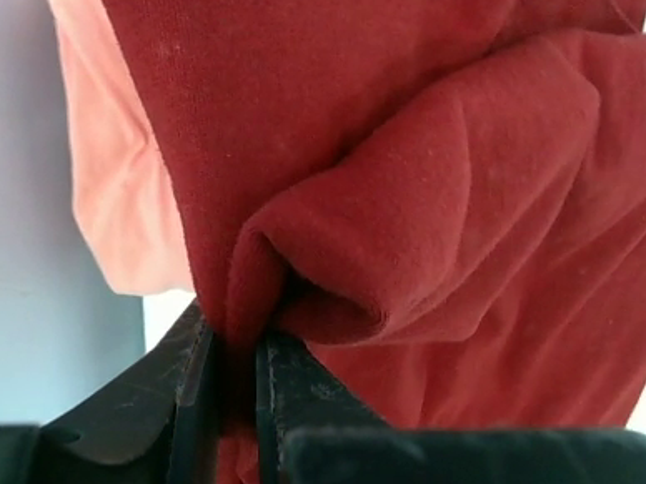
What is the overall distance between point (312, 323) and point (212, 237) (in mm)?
24

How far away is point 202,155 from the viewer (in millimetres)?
117

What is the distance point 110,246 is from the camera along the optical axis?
1.063 ft

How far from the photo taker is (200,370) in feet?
0.306

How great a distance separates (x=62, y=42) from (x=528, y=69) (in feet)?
0.730

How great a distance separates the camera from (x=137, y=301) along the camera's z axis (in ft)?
1.253

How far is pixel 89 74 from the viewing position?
29.6 cm

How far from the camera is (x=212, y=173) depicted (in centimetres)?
11.8

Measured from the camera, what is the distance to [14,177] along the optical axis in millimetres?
314

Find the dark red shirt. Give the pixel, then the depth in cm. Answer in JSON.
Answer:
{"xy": [432, 152], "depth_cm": 13.2}

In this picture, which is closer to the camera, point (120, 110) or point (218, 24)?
point (218, 24)

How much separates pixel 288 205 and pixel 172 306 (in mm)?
271

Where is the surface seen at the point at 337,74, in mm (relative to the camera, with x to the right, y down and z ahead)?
(3, -34, 132)

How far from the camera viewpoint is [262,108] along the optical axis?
12.2 centimetres

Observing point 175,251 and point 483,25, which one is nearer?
point 483,25

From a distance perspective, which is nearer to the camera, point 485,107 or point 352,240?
point 352,240

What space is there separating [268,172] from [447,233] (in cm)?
3.7

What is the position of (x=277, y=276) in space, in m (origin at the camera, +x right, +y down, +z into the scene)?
(-0.008, 0.006, 0.117)

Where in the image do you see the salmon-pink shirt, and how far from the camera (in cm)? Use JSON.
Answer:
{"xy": [109, 152], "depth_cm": 31.1}
